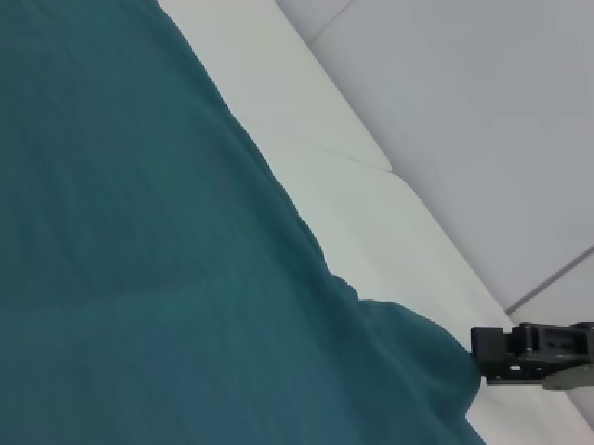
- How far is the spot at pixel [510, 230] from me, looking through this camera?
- 88.0 cm
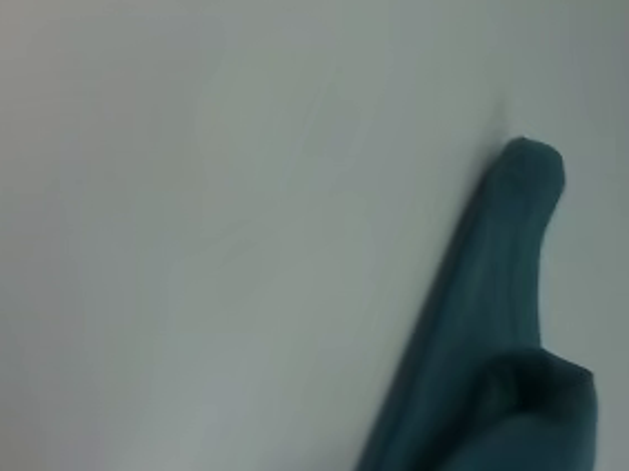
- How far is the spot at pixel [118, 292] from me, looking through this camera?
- 16.5 cm
